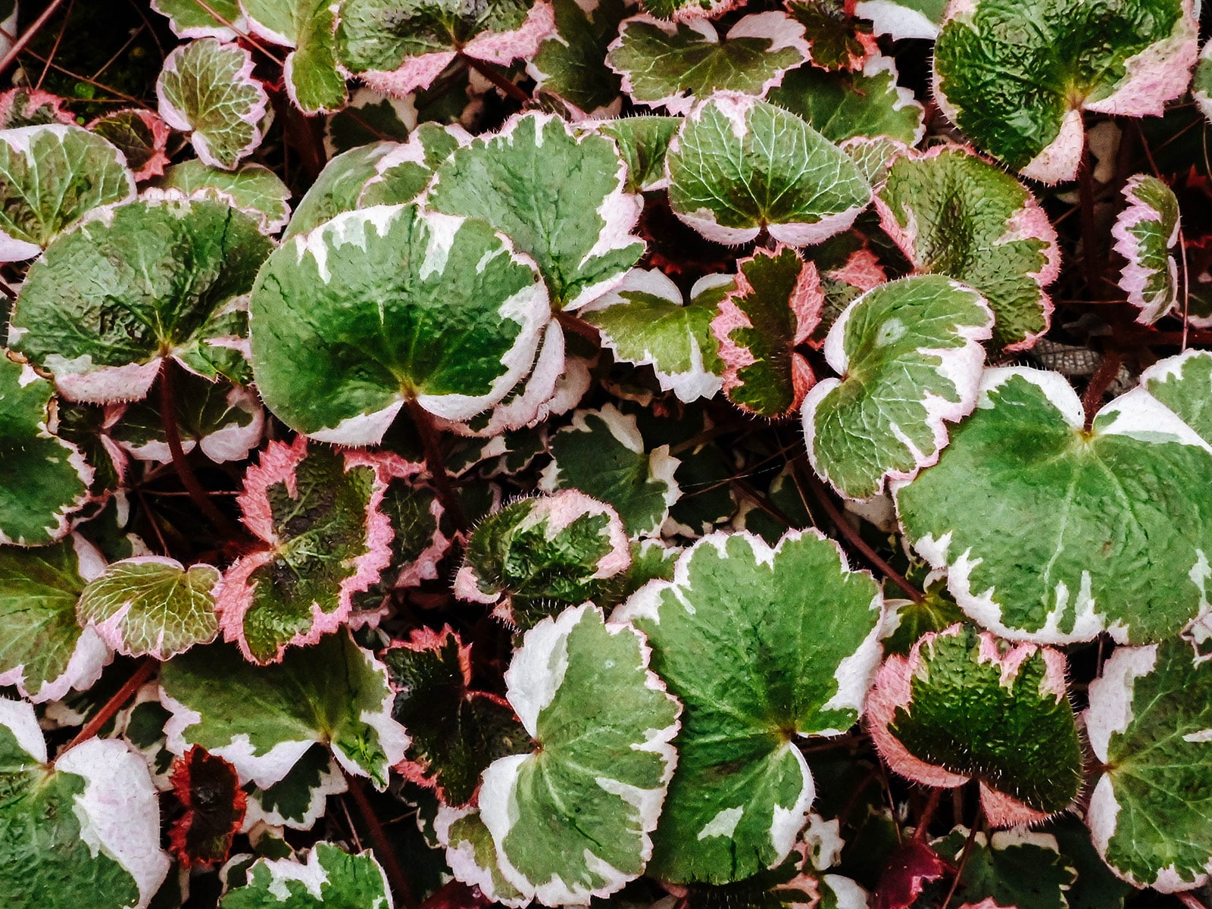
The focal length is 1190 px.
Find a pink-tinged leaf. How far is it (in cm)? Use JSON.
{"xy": [288, 543], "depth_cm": 23.0}
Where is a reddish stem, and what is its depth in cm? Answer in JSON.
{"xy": [182, 458], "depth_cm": 23.9}
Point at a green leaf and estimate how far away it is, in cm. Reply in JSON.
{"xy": [751, 691], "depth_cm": 22.3}
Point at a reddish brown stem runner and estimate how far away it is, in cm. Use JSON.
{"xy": [115, 702], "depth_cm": 24.3}
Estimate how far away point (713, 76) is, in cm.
25.6
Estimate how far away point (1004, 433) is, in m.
0.22
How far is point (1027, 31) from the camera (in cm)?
23.0
